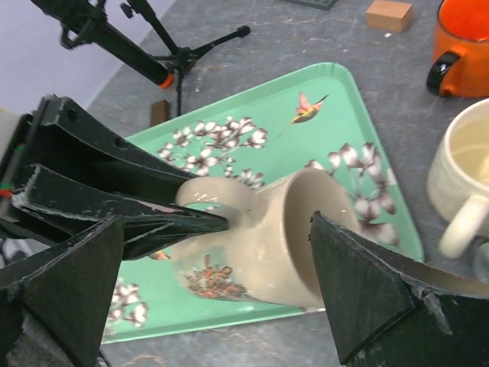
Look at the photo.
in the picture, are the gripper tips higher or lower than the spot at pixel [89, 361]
Higher.

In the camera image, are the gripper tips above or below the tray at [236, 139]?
Below.

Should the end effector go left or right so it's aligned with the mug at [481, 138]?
Right.

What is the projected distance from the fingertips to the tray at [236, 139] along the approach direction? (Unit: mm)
258 millimeters.

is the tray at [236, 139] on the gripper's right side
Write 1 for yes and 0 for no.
1

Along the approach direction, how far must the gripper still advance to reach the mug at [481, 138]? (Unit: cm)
14.1 centimeters.

